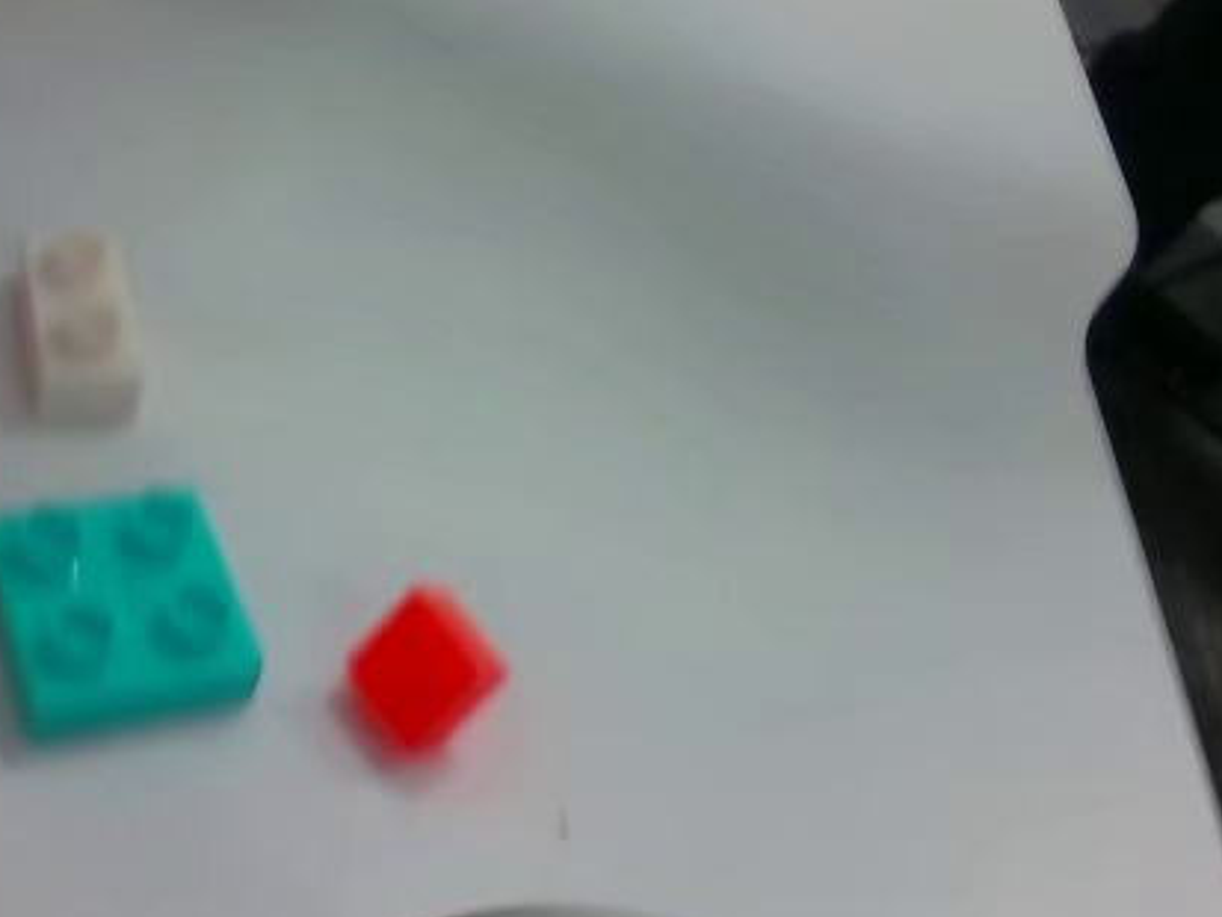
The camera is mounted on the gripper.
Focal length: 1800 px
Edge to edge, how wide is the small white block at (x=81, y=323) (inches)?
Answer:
0.7
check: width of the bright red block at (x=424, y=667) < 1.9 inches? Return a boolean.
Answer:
True
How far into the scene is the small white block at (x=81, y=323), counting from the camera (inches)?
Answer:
10.7
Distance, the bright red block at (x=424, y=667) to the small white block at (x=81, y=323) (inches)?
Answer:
3.0
